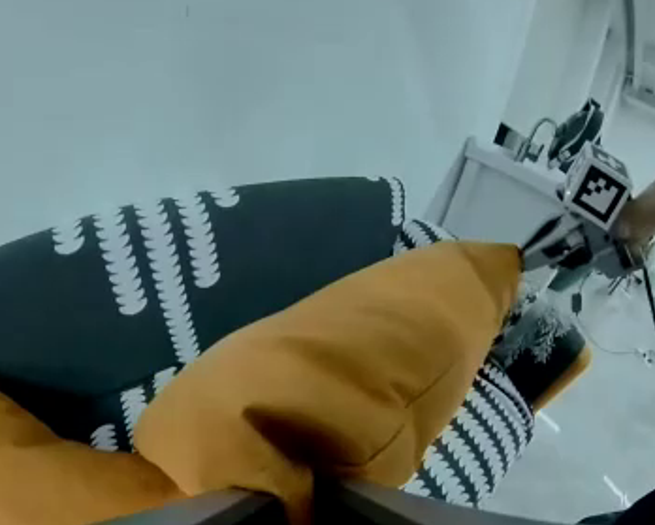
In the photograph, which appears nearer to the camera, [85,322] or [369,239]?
[85,322]

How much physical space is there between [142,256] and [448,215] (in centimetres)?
109.1

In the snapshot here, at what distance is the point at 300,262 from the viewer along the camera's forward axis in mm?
626

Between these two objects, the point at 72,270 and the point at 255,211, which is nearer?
the point at 72,270

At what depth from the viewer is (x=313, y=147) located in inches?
25.33

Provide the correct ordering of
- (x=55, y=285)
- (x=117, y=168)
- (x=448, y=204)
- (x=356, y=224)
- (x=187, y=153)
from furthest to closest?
(x=448, y=204)
(x=356, y=224)
(x=187, y=153)
(x=117, y=168)
(x=55, y=285)

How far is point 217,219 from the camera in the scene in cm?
49.3

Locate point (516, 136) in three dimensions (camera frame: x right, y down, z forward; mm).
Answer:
(1194, -872, 1693)

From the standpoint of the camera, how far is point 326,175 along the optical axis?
70.5cm

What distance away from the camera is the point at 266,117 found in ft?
1.779

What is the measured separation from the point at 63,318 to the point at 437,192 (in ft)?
3.737

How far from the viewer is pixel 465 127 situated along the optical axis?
3.203 feet

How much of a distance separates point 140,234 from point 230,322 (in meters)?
0.237

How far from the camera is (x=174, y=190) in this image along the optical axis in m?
0.486

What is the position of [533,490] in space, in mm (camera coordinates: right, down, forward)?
(775, 755, 679)

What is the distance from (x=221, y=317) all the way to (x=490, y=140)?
1244mm

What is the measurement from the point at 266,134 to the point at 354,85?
0.240 m

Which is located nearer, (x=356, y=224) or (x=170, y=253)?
(x=170, y=253)

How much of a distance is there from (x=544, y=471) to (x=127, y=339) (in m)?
1.405

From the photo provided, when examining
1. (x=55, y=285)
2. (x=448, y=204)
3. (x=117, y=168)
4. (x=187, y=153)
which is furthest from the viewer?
(x=448, y=204)

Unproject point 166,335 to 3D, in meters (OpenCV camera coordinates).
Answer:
(-0.291, 0.120, 0.457)

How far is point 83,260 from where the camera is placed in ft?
1.166

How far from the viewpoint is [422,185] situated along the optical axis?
0.981 meters
